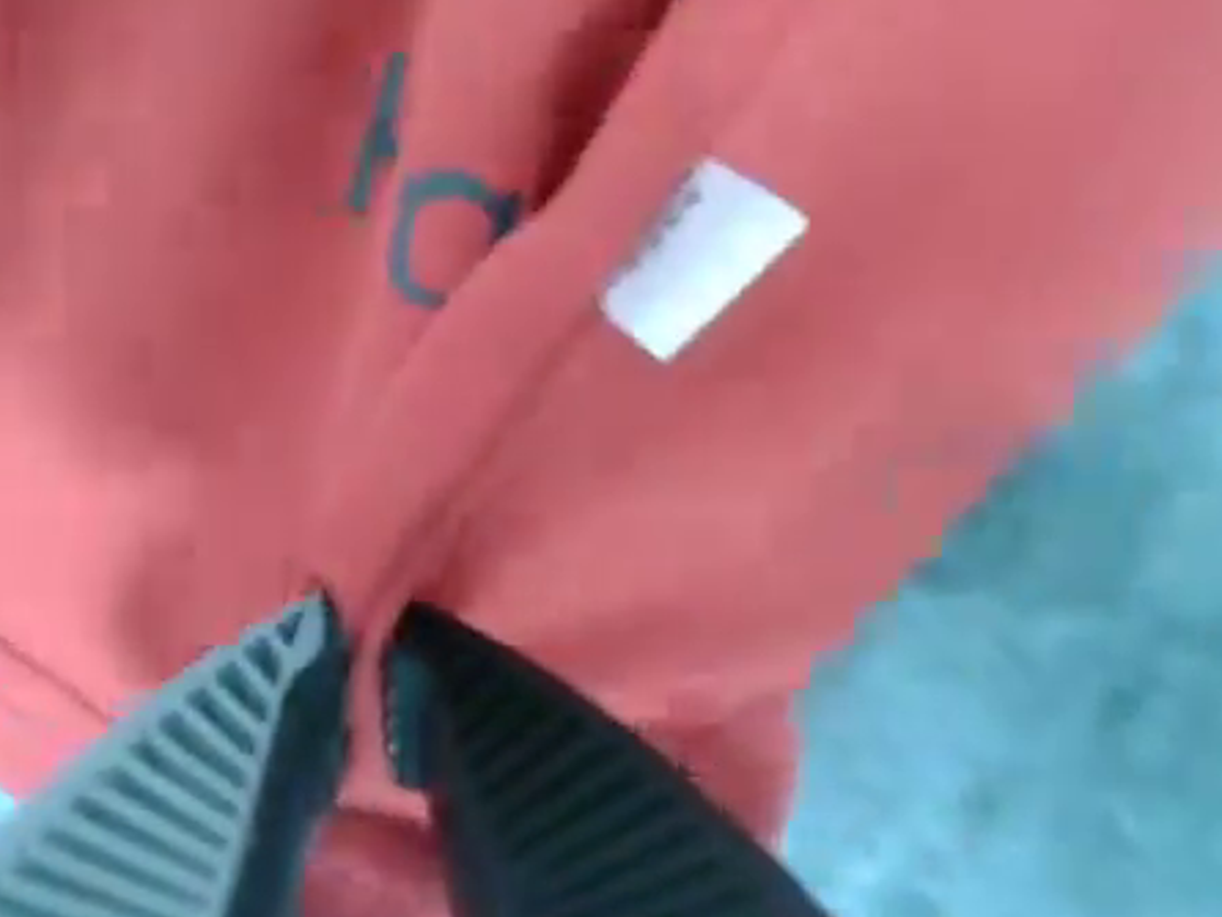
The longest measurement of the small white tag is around 2 cm.
